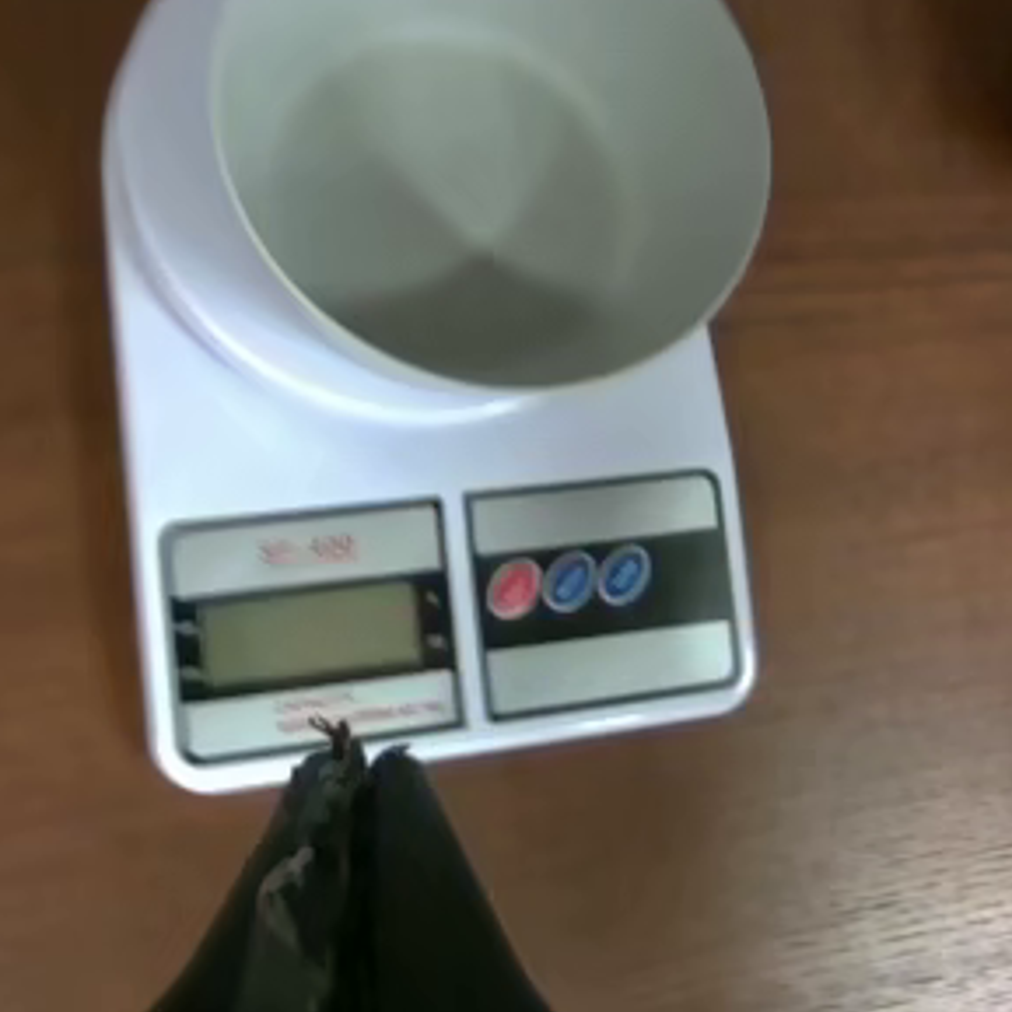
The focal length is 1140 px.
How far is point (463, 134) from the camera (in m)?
0.280
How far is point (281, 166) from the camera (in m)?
0.268
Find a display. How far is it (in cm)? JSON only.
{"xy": [330, 632], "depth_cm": 27.1}
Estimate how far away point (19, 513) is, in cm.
28.1
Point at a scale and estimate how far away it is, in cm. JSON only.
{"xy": [439, 562], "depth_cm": 27.8}
